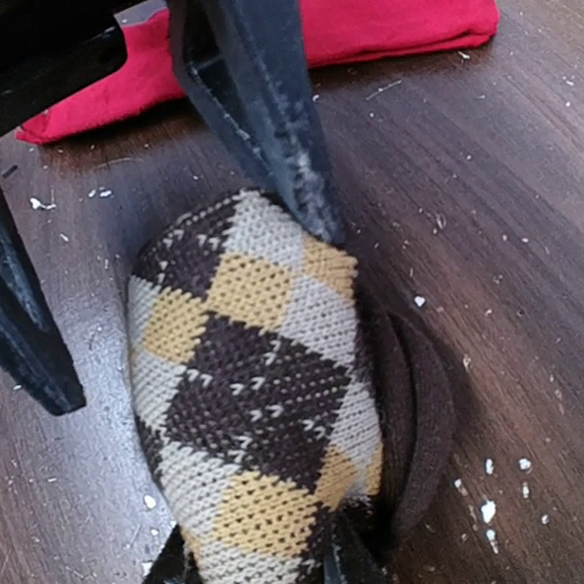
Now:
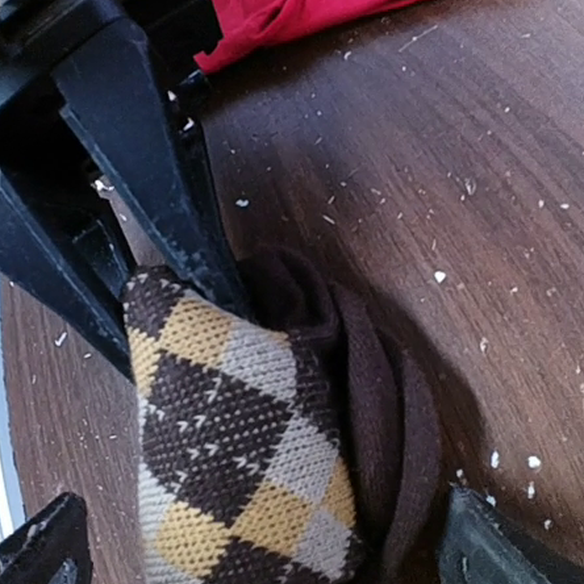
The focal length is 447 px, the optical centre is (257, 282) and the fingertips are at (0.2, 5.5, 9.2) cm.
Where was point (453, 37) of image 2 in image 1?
[416, 92]
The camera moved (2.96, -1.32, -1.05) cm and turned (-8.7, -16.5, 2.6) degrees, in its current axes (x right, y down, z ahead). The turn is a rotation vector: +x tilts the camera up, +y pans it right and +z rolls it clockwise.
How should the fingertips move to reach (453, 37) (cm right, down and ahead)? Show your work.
In image 1: (416, 92)
Lens distortion: too large to triangulate
Estimated depth ≈ 13.0 cm
Right of the camera ≈ 6.8 cm
Down from the camera ≈ -8.6 cm
From the fingertips = (right, down, depth) − fingertips = (6.8, -8.6, 13.0) − (0.2, 5.5, 9.2) = (6.6, -14.1, 3.8) cm
Would closing now pinch that exact spot? no
